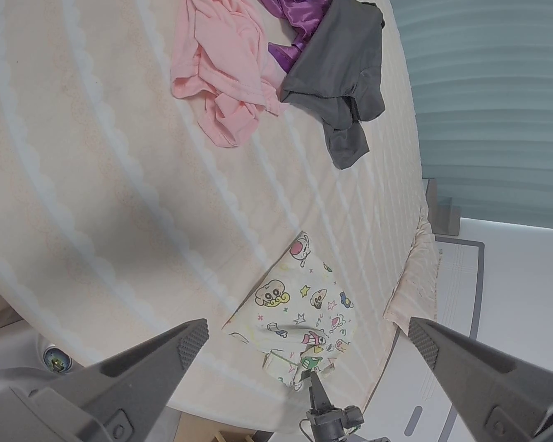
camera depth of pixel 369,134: 51.4 centimeters.
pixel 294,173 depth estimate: 33.5 centimeters.
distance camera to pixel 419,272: 90.7 centimeters.
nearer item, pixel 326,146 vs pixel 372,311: Pixel 326,146.
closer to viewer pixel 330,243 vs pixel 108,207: Pixel 108,207.
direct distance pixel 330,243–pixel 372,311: 43.7 centimeters.
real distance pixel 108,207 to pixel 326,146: 35.4 centimeters.
